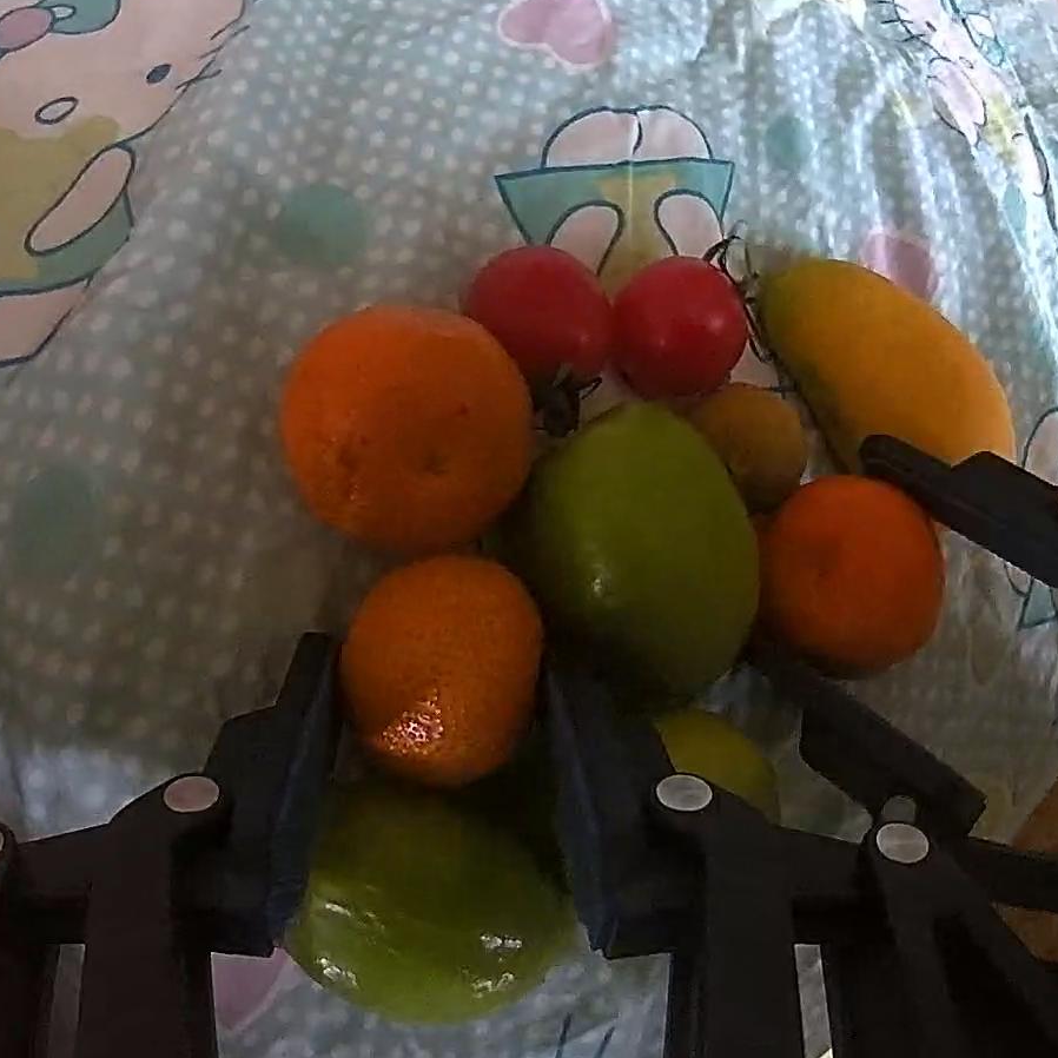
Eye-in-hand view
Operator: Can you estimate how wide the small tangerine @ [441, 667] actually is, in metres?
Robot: Edge to edge, the small tangerine @ [441, 667] spans 0.030 metres.
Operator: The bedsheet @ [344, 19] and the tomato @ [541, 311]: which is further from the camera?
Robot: Of the two, the bedsheet @ [344, 19] and the tomato @ [541, 311], the farther is the bedsheet.
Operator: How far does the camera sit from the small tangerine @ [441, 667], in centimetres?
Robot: Measured from the camera, the small tangerine @ [441, 667] is 10.4 centimetres away.
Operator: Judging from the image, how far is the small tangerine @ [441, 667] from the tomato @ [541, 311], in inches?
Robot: The vector from the small tangerine @ [441, 667] to the tomato @ [541, 311] has a length of 2.7 inches.
